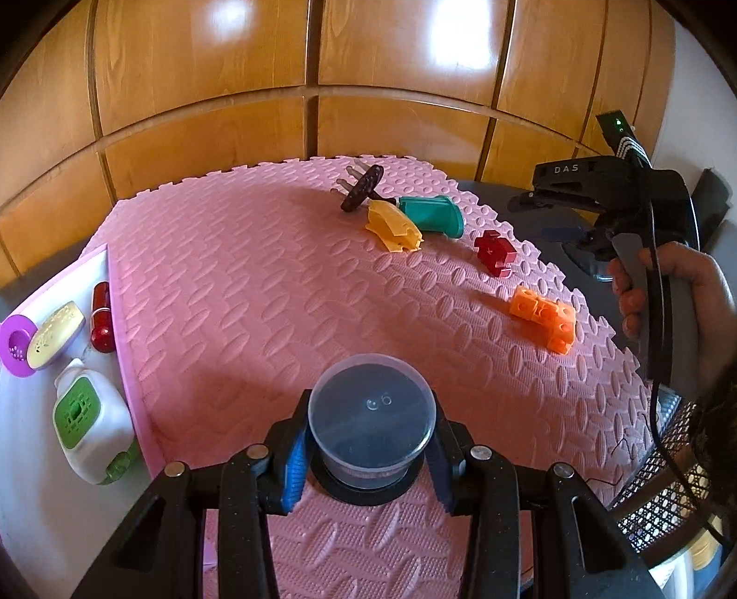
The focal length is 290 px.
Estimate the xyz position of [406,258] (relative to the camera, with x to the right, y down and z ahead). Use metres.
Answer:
(0.034, -0.038, 0.260)

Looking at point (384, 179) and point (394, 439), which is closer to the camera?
point (394, 439)

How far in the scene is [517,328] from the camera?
0.210 meters

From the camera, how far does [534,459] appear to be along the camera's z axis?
13.1 cm

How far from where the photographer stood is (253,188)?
0.349 m

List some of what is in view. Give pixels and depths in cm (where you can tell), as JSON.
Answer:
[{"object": "round translucent tub", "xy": [372, 426], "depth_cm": 8.3}, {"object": "white tray", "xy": [26, 463]}, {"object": "purple ring", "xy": [14, 346]}, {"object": "black mesh basket", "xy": [663, 509]}, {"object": "pink foam mat", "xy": [258, 295], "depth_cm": 20.7}, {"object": "orange block", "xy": [544, 319], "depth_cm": 20.2}]

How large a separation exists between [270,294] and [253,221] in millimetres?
122

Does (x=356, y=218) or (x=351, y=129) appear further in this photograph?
(x=351, y=129)

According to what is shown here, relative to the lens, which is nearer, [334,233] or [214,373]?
[214,373]

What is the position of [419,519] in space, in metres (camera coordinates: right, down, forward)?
(0.025, 0.106, 0.107)

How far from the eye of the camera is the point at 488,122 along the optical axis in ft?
1.656

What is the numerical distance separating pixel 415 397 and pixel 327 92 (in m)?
0.490

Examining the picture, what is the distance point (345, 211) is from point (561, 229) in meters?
0.233

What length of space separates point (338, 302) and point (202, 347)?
104 mm

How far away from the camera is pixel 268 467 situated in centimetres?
6.7

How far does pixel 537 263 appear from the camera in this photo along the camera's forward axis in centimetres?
28.9

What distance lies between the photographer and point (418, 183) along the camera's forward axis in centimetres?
40.8

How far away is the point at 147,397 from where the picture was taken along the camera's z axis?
0.436ft
